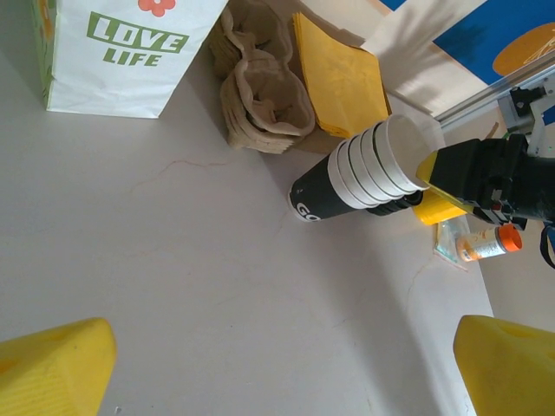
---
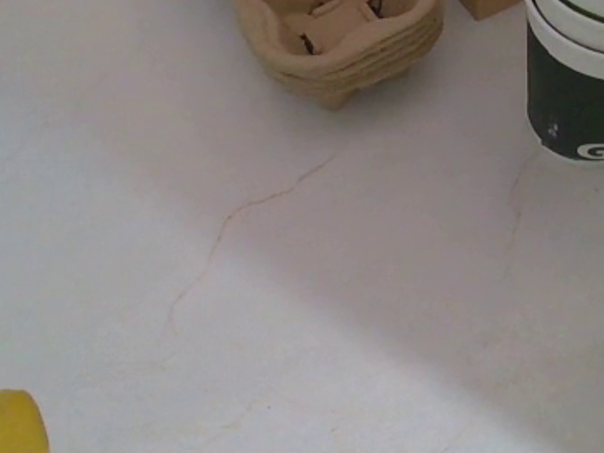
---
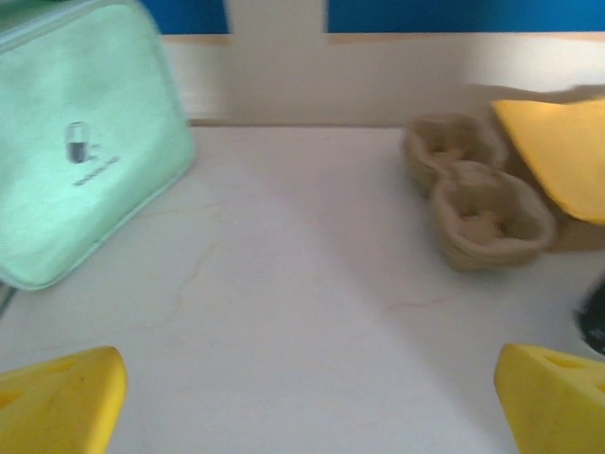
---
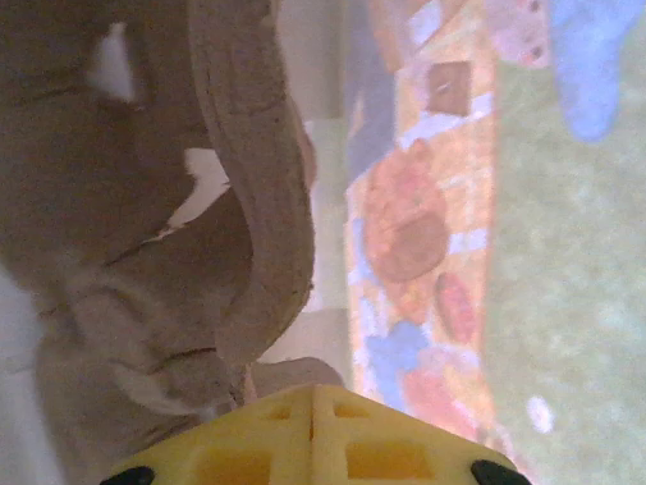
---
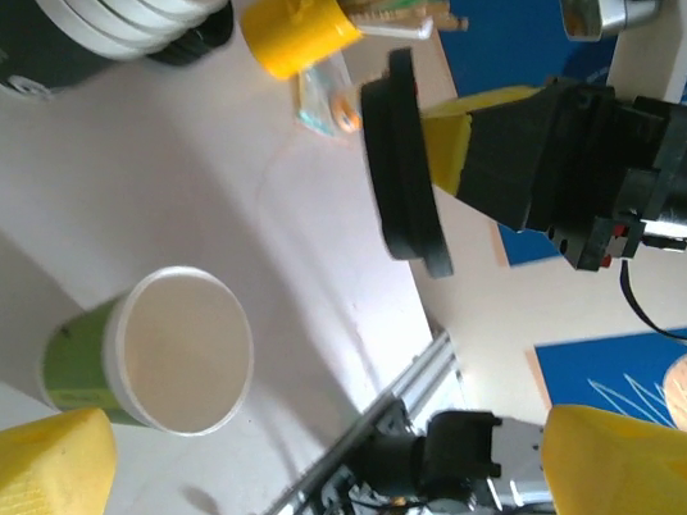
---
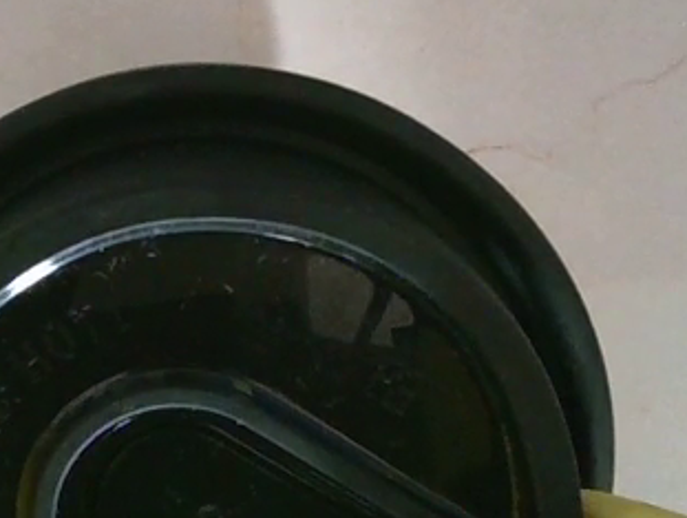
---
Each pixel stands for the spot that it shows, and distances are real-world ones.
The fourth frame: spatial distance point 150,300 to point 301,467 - 0.065 metres
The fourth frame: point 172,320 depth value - 0.115 metres
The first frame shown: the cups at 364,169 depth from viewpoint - 0.363 metres
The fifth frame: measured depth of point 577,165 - 0.214 metres
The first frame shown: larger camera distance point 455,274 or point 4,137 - point 455,274
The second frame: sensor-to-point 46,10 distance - 0.476 metres
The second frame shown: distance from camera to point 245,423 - 0.327 metres
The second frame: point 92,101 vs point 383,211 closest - point 383,211
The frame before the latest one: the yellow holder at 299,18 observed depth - 0.511 metres
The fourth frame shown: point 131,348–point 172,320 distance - 0.011 metres
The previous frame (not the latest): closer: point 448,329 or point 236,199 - point 236,199
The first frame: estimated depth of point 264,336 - 0.385 metres
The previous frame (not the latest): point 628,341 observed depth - 0.706 metres
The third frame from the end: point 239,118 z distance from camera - 0.079 metres
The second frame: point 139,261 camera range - 0.375 metres
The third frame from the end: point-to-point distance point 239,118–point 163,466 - 0.051 metres
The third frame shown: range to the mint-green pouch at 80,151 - 0.360 metres
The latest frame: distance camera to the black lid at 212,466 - 0.085 metres
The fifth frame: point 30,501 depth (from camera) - 0.069 metres
